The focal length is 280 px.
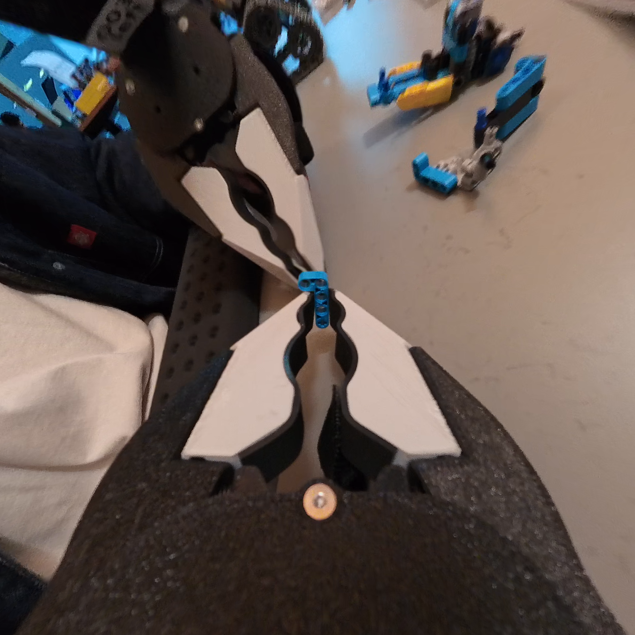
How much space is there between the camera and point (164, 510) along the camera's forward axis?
0.054 meters

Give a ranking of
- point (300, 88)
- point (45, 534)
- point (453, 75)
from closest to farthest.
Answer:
1. point (453, 75)
2. point (45, 534)
3. point (300, 88)

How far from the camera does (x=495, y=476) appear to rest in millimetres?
58

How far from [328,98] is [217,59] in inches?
8.09

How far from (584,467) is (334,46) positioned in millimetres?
480

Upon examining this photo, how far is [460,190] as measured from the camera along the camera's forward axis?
17.3cm

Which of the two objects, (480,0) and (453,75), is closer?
(480,0)

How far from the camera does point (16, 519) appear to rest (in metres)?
0.212

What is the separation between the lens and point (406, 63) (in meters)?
0.260

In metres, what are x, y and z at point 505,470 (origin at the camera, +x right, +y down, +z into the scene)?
(0.040, 0.033, 0.058)

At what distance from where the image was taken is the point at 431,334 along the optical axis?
147 mm

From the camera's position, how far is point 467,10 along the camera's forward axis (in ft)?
0.564

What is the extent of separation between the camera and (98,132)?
2.625 meters

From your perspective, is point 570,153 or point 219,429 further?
point 570,153

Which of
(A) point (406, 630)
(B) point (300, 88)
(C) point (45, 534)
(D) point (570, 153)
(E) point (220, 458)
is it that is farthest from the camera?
(B) point (300, 88)

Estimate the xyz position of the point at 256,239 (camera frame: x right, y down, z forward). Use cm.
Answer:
(-3.8, -4.8, 17.7)

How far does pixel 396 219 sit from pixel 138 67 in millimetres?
171

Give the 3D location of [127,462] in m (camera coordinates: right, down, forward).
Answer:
(-0.042, 0.032, 0.062)

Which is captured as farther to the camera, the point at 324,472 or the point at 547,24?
the point at 547,24

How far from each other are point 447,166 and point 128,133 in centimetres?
35.0

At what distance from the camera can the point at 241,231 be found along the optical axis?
17.7cm

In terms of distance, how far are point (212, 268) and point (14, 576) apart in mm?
254
